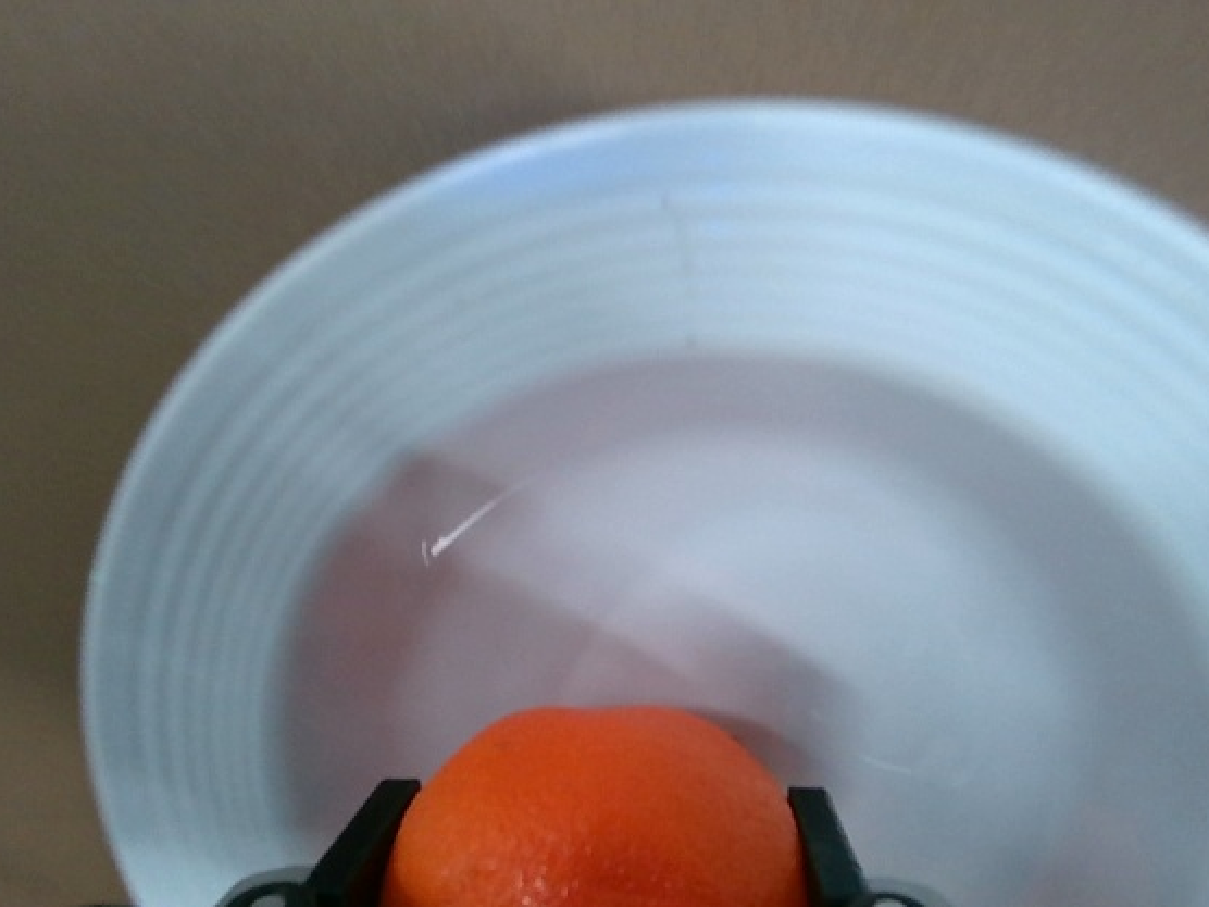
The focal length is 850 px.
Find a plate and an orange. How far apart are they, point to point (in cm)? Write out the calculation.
Plate: pixel (864, 436), depth ≈ 13.5 cm
Orange: pixel (594, 881), depth ≈ 11.4 cm
Gap across the image ≈ 7.5 cm
Depth gap = 13.5 - 11.4 = 2.1 cm
Straight-line distance = √(gap across the image² + depth gap²) = √(7.5² + 2.1²) = 7.8 cm
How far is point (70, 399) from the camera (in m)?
0.154
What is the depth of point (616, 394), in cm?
14.0
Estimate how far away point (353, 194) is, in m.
0.137
